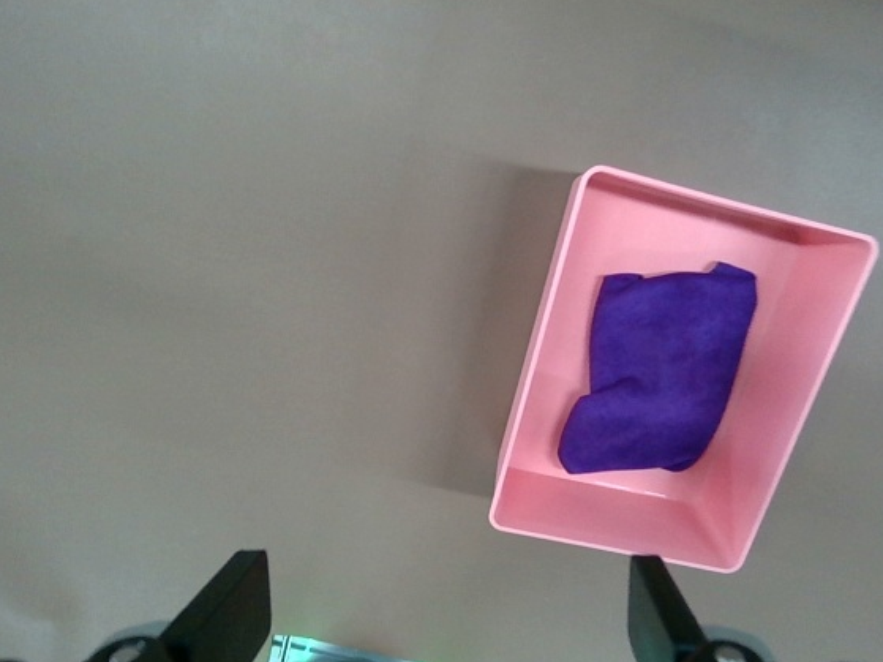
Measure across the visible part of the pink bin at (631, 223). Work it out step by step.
Real span ~ 25.0 cm
Opposite edges: (529, 341), (805, 415)
Span in the image = sqrt((805 - 529)**2 + (415 - 341)**2) = 286 px
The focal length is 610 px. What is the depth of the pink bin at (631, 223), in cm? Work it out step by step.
Distance from the camera = focal length * real span / span in the image = 610 * 25.0 / 286 = 53.3 cm
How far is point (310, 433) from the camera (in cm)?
62.1
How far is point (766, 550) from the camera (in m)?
0.676
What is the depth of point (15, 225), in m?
0.551
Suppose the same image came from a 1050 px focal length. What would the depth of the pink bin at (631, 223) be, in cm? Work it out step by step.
Distance from the camera = focal length * real span / span in the image = 1050 * 25.0 / 286 = 91.8 cm
